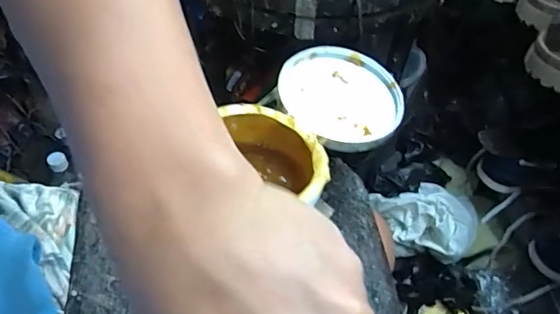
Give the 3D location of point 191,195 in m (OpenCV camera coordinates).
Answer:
(-0.031, 0.013, 0.161)

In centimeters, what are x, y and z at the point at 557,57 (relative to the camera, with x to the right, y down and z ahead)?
(29.3, -10.5, 50.6)

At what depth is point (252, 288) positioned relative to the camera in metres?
0.158

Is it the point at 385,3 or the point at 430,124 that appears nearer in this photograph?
the point at 385,3

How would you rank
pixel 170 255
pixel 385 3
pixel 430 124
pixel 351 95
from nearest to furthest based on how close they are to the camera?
pixel 170 255 → pixel 351 95 → pixel 385 3 → pixel 430 124

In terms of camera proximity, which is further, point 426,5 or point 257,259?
point 426,5

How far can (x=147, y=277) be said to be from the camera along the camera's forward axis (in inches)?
6.26

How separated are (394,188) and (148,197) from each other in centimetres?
72.1

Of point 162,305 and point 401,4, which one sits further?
point 401,4

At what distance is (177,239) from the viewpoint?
0.158 m

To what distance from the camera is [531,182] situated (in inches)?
28.09

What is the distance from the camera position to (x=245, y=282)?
0.158 m

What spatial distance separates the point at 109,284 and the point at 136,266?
0.196 meters

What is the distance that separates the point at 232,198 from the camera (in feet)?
0.540

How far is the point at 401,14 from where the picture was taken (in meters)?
0.594

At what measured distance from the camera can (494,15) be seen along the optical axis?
3.171 feet

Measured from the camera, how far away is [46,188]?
15.89 inches

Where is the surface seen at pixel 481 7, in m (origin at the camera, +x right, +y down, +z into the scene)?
(0.406, -0.302, 0.961)

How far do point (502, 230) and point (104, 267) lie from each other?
596 mm

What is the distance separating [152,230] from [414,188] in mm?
719

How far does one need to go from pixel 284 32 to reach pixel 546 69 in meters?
0.302

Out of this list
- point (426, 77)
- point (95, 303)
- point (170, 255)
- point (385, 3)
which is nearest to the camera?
point (170, 255)

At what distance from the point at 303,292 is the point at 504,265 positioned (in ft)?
2.211
